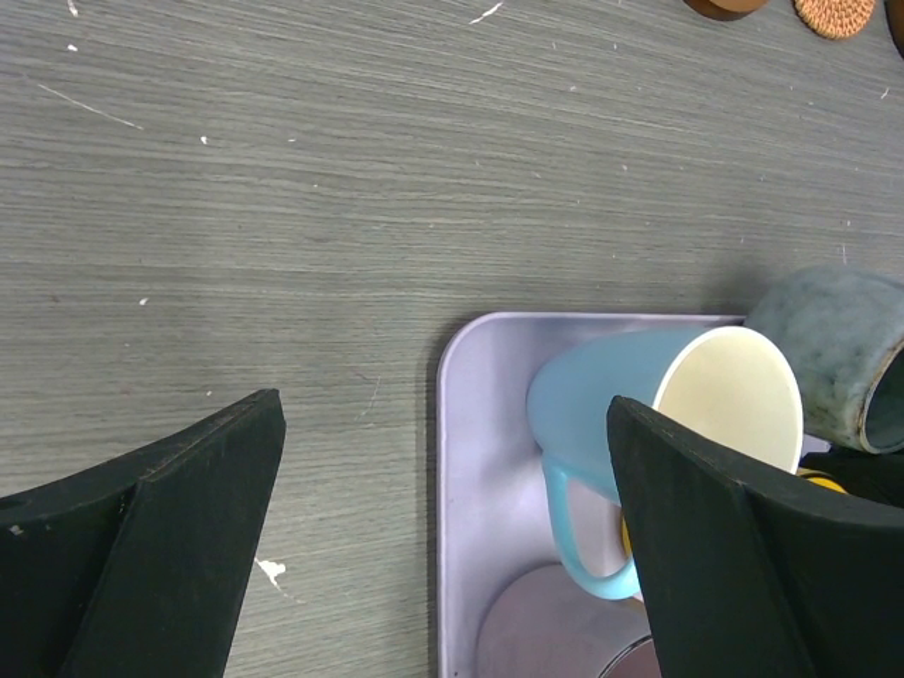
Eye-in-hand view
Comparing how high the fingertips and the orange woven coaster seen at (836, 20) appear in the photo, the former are lower.
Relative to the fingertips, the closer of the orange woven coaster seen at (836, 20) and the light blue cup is the light blue cup.
